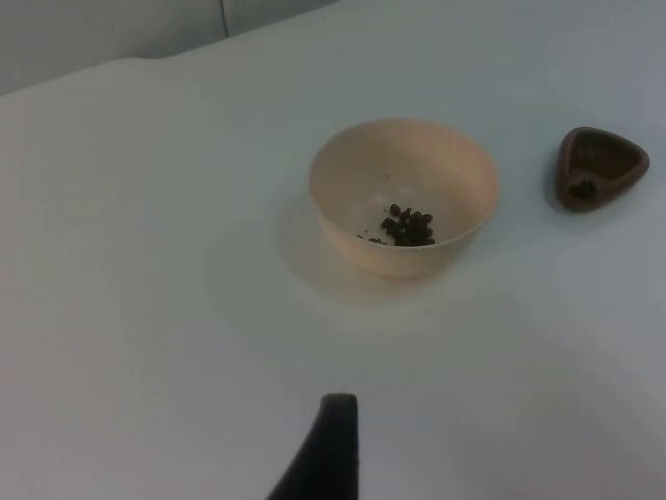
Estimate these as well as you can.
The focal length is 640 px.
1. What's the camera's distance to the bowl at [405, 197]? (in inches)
21.8
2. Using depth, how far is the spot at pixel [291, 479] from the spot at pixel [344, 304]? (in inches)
15.9
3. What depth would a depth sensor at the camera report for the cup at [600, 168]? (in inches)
22.7
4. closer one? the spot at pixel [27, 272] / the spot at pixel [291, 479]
spot at pixel [291, 479]
